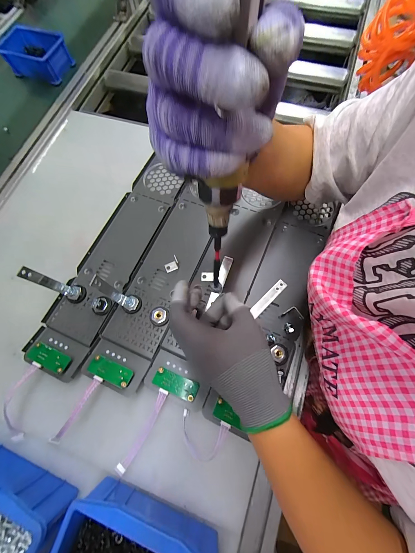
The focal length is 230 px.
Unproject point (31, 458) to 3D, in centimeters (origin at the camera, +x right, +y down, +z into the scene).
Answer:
(-24.5, 25.3, 31.7)

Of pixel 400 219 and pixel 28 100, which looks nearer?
pixel 400 219

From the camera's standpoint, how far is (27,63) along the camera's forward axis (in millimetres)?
494

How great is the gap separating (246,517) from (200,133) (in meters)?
0.430

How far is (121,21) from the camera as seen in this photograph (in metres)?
0.607

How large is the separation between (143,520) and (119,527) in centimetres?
2.4

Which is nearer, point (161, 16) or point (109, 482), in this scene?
point (161, 16)

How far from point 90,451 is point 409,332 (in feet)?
1.309

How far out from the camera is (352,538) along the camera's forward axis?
0.201m

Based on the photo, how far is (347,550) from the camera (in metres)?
0.198

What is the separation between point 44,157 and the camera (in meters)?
0.466

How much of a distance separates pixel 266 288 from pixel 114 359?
0.261m

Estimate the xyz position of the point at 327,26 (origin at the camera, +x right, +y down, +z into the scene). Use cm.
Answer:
(32.0, -66.7, 60.8)

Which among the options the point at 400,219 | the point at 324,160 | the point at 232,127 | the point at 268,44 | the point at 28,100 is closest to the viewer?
the point at 268,44

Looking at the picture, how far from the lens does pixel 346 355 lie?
0.212 meters

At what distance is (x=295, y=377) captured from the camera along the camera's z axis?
345 mm

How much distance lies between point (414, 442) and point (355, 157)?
26.2 cm

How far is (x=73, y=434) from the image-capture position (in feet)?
1.055

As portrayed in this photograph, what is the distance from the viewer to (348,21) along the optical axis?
645 millimetres

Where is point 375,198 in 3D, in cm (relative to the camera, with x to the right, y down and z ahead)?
(16.6, -7.7, 22.6)

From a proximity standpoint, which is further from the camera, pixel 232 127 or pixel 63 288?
pixel 63 288

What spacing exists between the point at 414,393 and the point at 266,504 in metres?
0.266

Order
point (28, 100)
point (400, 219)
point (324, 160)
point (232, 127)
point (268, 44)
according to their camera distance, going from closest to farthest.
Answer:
1. point (268, 44)
2. point (232, 127)
3. point (400, 219)
4. point (324, 160)
5. point (28, 100)
